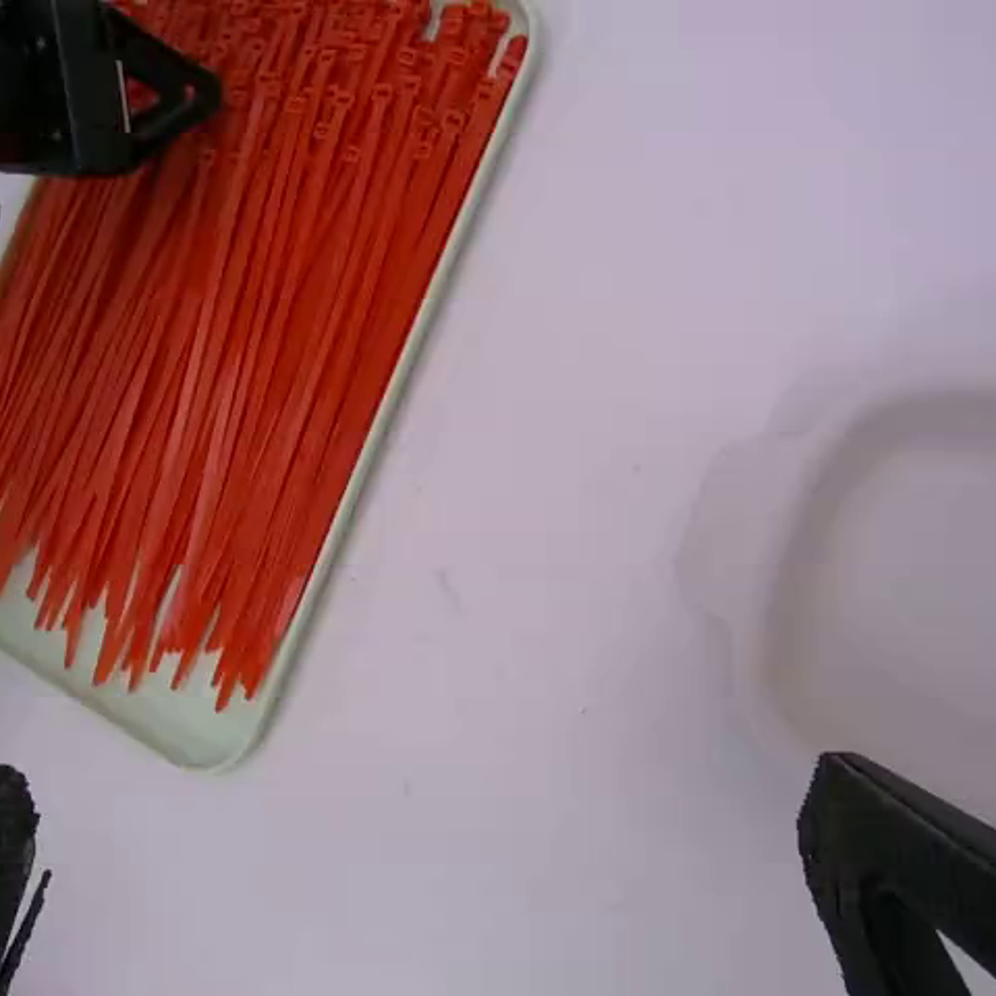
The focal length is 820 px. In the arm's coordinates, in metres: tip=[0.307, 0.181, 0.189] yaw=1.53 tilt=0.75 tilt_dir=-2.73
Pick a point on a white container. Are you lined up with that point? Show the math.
White container: at (932, 584)
Going straight down, the gripper lands at: (652, 718)
Gap right in the picture ≈ 0.094 m
Gap up in the picture ≈ 0.044 m
Picture right, in the arm's axes = (cos(yaw), sin(yaw)) = (cos(1.53), sin(1.53)) = (0.041, 0.999)
Picture up, in the arm's axes = (-sin(yaw), cos(yaw)) = (-0.999, 0.041)
Move = gap right × picture right + gap up × picture up = 0.094 × (0.041, 0.999) + 0.044 × (-0.999, 0.041) = (-0.040, 0.096) m
Goal = tip + move = (0.307, 0.181) + (-0.040, 0.096) = (0.267, 0.277) m
Distance to move = √((-0.040)² + 0.096²) = 0.104 m
Lined up (within 0.02 m)? 0.104 ≥ 0.02, so no
